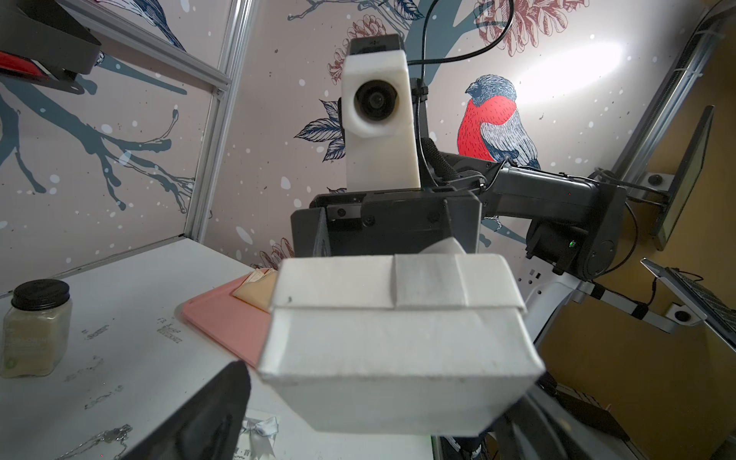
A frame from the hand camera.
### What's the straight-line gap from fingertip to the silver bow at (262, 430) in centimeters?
The gap between the jaw tips and the silver bow at (262, 430) is about 32.3 centimeters.

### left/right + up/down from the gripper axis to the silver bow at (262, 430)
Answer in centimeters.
The in-plane displacement from the gripper axis to the silver bow at (262, 430) amounts to 13.0 centimeters to the left and 27.2 centimeters down.

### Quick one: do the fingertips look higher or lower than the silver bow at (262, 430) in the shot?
The fingertips are higher in the shot.

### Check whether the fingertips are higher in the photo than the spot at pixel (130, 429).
Yes.

